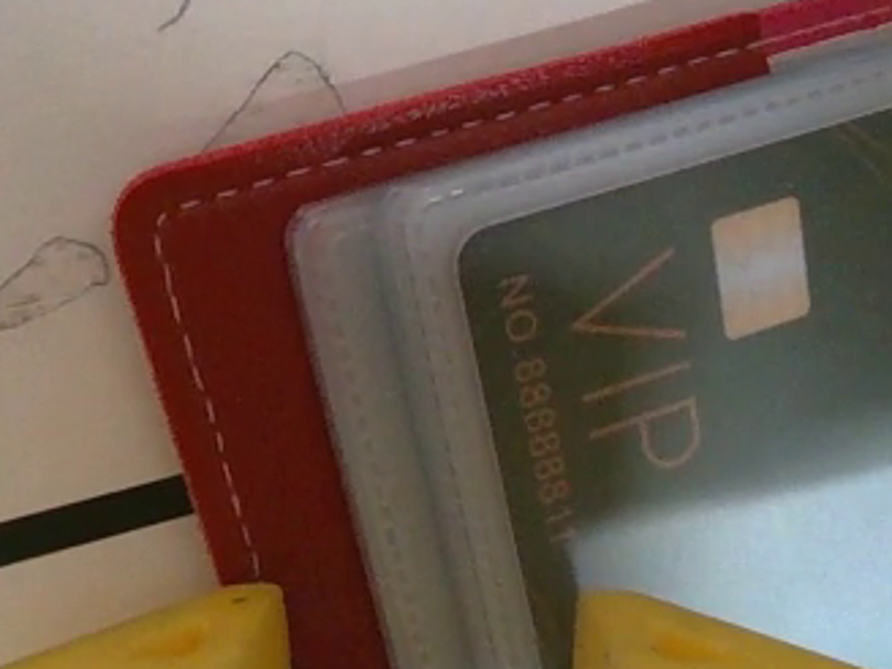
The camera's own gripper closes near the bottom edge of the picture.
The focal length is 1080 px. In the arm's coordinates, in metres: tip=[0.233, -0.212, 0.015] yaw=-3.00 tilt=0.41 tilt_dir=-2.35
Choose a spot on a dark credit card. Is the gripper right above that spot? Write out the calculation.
Dark credit card: at (746, 382)
Going straight down, the gripper lands at: (429, 640)
Offset right in the picture ~ 0.030 m
Offset up in the picture ~ 0.020 m
Picture right, in the arm's axes = (cos(yaw), sin(yaw)) = (cos(-3.00), sin(-3.00)) = (-0.990, -0.141)
Picture up, in the arm's axes = (-sin(yaw), cos(yaw)) = (0.141, -0.990)
Move = offset right * picture right + offset up * picture up = 0.030 * (-0.990, -0.141) + 0.020 * (0.141, -0.990) = (-0.027, -0.024) m
New position = tip + move = (0.233, -0.212) + (-0.027, -0.024) = (0.206, -0.236) m
Distance to move = sqrt((-0.027)**2 + (-0.024)**2) = 0.036 m
Lined up (within 0.02 m)? 0.036 >= 0.02, so no
